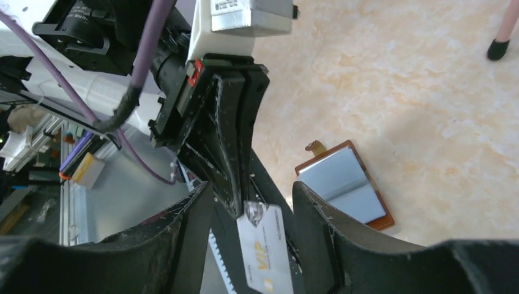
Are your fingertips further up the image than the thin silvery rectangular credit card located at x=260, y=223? Yes.
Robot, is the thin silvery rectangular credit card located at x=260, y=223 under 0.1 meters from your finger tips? Yes.
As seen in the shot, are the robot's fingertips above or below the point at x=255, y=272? Above.
